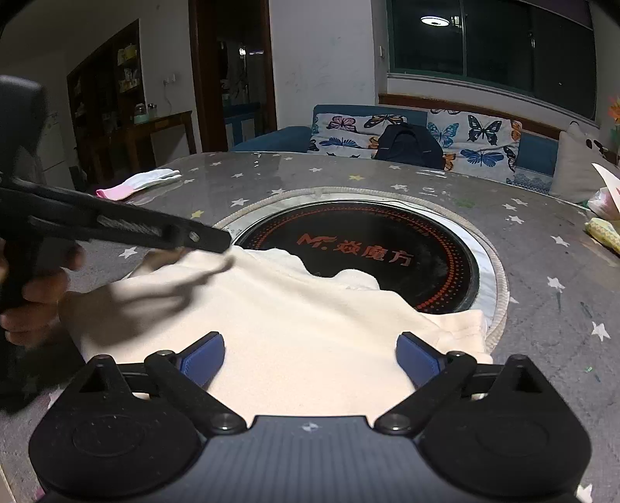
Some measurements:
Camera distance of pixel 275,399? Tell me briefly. Roughly 0.118 m.
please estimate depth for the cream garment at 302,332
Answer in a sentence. It's about 0.167 m away.
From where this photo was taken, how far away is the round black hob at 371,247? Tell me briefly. About 0.273 m from the camera.
